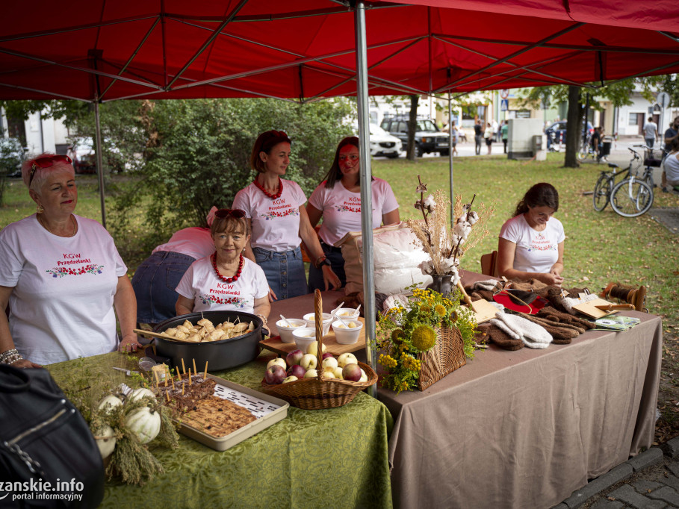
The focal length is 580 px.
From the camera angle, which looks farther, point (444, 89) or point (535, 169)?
point (535, 169)

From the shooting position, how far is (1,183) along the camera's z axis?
1339 centimetres

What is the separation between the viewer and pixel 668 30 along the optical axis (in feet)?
8.27

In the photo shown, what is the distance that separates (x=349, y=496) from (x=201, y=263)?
57.1 inches

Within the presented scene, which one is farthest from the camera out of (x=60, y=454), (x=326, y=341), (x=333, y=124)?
(x=333, y=124)

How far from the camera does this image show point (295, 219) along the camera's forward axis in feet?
13.8

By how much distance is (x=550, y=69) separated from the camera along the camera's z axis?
5078 mm

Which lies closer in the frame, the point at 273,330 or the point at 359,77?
the point at 359,77

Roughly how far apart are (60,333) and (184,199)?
5836 mm

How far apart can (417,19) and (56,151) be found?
26018 millimetres

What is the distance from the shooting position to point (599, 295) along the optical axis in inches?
142

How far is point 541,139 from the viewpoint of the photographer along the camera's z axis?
2153cm

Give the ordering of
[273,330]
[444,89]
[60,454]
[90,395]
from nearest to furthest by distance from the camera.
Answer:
[60,454]
[90,395]
[273,330]
[444,89]

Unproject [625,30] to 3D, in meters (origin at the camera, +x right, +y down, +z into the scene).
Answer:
(1.96, -1.54, 4.03)

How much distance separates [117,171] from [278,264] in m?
6.26

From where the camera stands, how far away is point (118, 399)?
1.65 metres

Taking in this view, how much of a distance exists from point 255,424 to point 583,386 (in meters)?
1.82

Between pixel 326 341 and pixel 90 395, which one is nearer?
pixel 90 395

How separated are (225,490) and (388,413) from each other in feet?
2.26

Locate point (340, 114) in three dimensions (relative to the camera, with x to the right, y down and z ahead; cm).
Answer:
(1, -213, 884)

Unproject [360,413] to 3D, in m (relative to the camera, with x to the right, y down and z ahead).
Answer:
(0.07, 0.56, 2.04)

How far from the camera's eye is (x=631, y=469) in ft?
10.6

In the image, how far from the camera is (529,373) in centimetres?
262
